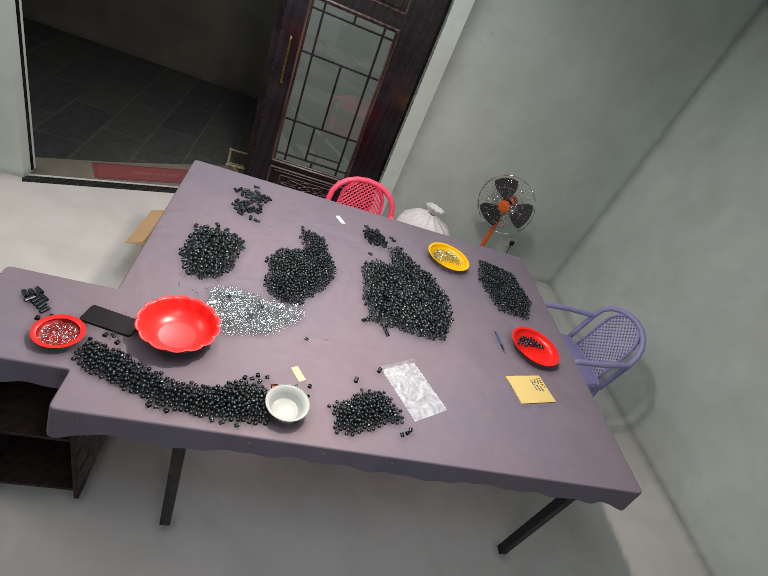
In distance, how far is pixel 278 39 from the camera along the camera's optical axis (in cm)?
286.9

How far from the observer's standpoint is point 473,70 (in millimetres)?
3025

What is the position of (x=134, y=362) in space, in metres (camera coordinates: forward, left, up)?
(1.260, 0.688, -0.206)

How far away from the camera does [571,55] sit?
118.45 inches

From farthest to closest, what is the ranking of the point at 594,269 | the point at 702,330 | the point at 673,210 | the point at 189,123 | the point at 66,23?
the point at 66,23 > the point at 189,123 > the point at 594,269 > the point at 673,210 > the point at 702,330

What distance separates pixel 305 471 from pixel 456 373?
835 millimetres

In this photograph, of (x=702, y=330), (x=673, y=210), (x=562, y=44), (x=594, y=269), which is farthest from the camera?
(x=594, y=269)

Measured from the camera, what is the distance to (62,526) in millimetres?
1545

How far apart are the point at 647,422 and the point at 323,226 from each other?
244.5 centimetres

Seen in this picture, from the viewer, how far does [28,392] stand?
1463mm

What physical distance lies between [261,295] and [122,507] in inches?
36.07

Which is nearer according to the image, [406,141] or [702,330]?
[702,330]

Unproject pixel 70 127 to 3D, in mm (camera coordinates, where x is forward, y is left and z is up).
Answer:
(3322, 2280, 1167)

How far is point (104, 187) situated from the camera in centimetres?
295.7

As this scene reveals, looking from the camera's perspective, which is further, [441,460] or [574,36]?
[574,36]

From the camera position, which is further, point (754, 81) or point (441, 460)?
point (754, 81)

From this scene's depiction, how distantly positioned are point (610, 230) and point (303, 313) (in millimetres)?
2988

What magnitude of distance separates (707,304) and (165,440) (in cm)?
300.0

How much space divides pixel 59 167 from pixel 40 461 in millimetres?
2116

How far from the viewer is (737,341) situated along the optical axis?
255.6cm

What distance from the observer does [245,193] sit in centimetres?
211.3

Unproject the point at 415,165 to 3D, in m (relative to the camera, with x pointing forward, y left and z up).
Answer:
(3.424, -0.236, 0.918)

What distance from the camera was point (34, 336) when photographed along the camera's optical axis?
47.13 inches
